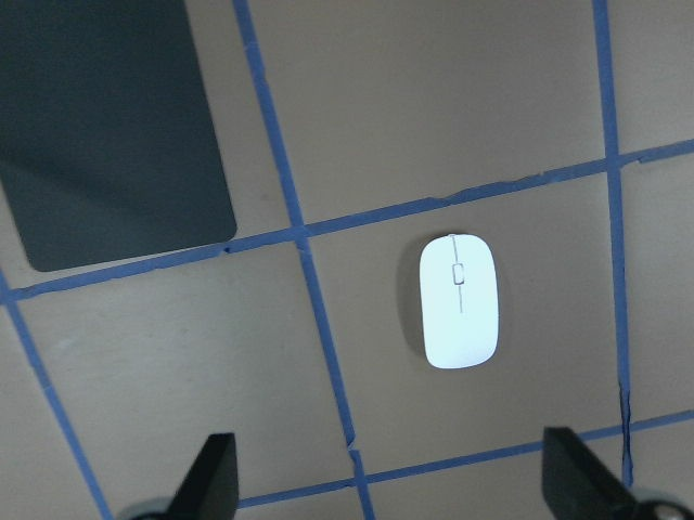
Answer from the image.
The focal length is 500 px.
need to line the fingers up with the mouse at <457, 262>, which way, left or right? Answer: right
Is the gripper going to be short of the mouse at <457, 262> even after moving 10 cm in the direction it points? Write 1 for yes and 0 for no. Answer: 1
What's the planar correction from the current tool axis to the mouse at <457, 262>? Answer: right: 6.9 cm / up: 3.5 cm
